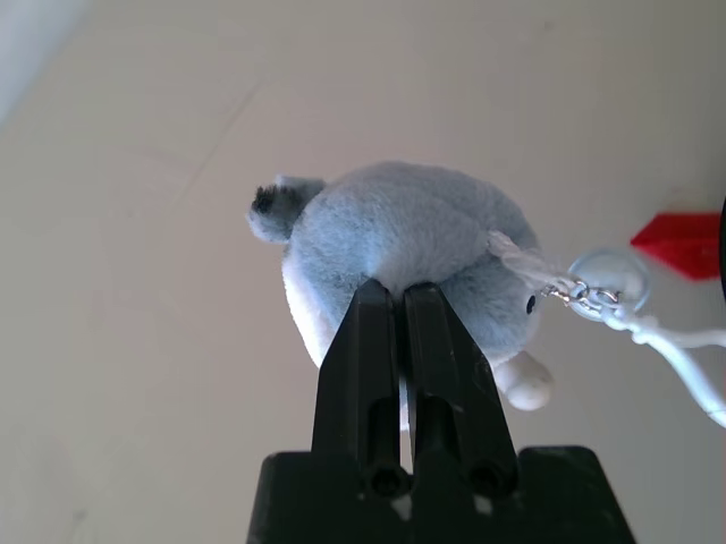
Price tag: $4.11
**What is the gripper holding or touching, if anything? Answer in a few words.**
A grey and white plush toy

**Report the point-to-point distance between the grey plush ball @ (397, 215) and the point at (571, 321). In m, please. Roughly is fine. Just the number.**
0.10

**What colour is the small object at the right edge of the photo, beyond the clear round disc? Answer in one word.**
Red

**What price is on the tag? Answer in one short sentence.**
The price on the tag is $4.11.

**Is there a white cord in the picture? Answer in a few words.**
Yes, on the right side.

